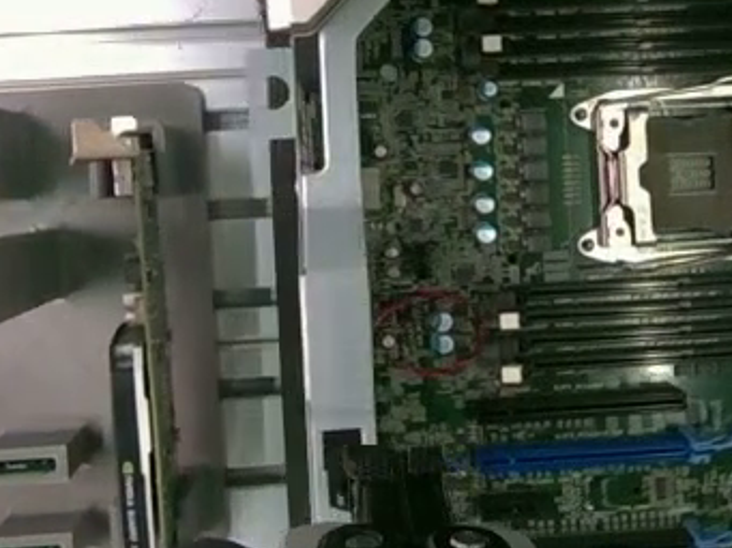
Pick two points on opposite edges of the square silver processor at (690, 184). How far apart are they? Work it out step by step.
Real span ≈ 7.4 cm
Edge pixels: (684, 88), (695, 259)
Apparent span = sqrt((695 - 684)^2 + (259 - 88)^2) = 171 px
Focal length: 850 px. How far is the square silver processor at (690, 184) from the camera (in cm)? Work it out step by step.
Depth = focal length * real span / apparent span = 850 * 7.4 / 171 = 36.8 cm
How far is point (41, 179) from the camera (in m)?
0.369
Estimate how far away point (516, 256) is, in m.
0.361
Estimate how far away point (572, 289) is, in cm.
36.0
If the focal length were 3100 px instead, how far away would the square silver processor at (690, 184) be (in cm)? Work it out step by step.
Depth = focal length * real span / apparent span = 3100 * 7.4 / 171 = 134.2 cm
